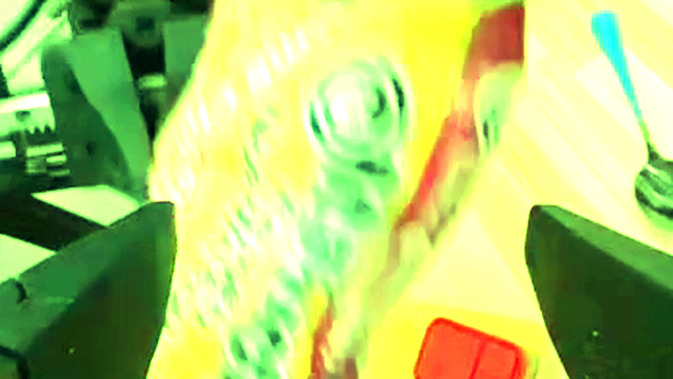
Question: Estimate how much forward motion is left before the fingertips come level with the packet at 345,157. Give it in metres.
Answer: approximately 0.013 m

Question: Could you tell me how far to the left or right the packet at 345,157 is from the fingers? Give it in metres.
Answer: left by 0.001 m

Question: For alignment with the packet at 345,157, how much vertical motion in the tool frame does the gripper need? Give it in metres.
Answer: up by 0.008 m

